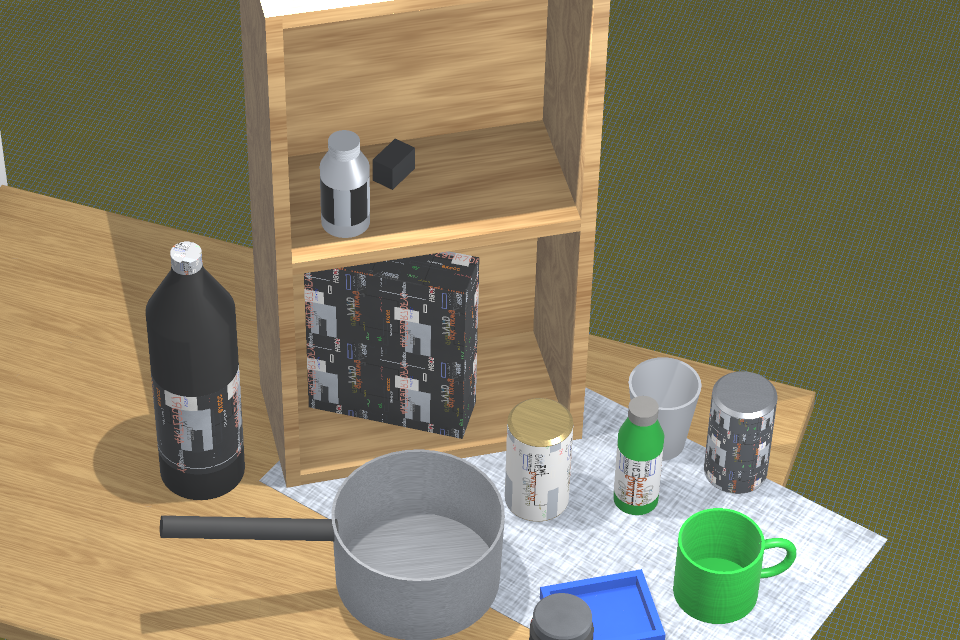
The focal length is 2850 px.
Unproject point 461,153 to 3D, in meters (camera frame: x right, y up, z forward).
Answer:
(-0.018, 0.165, 2.827)

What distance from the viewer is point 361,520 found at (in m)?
2.88

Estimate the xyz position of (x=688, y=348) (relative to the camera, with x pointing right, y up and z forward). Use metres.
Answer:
(0.289, -0.040, 3.950)

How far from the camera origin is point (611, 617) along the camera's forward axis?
110.98 inches

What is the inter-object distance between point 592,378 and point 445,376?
215 mm

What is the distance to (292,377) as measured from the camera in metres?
2.82

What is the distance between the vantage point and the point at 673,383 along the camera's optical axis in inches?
116.79

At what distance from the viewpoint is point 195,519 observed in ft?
9.01

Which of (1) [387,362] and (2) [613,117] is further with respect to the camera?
(2) [613,117]

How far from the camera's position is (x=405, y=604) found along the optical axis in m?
2.76

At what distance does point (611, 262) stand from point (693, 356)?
214 mm

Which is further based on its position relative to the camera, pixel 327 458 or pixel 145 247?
pixel 145 247

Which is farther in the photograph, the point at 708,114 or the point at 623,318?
the point at 708,114

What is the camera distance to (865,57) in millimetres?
4400

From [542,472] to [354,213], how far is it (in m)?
0.34

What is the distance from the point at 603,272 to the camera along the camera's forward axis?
159.59 inches

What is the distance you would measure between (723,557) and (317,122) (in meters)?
0.60
